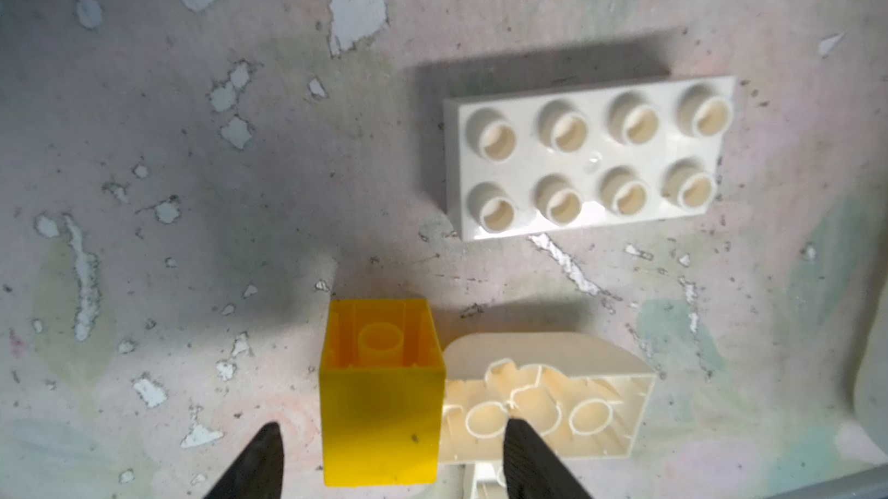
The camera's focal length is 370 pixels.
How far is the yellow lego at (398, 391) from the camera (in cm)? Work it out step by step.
Physical span ≈ 3.0 cm
Edges: (320, 393), (443, 391)
Span in pixels = √((443 − 320)² + (393 − 391)²) = 123 px
Distance = focal length × physical span / span in pixels = 370 × 3.0 / 123 = 9.0 cm
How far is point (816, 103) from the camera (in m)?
0.104
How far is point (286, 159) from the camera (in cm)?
10.0
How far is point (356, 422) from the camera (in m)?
0.093
